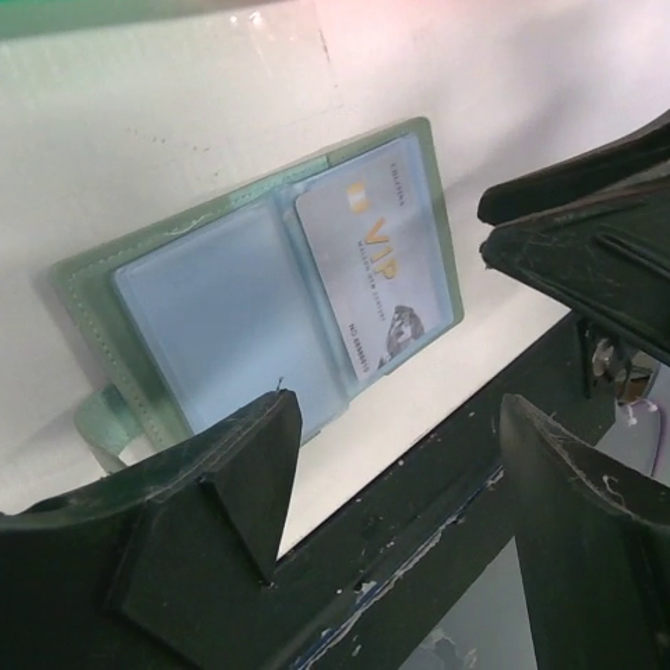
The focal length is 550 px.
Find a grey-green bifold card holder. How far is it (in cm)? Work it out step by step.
Pixel: (306, 279)
Edge pixels: (220, 197), (318, 430)
Size in the image = √((318 - 220)² + (430 - 197)²) = 253 px
Physical size ≈ 9.8 cm
Depth = focal length × physical size / size in the image = 550 × 9.8 / 253 = 21.3 cm
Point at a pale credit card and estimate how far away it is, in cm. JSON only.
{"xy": [366, 217], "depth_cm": 22.3}
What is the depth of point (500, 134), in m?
0.277
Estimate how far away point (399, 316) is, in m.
0.248
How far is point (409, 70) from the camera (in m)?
0.227
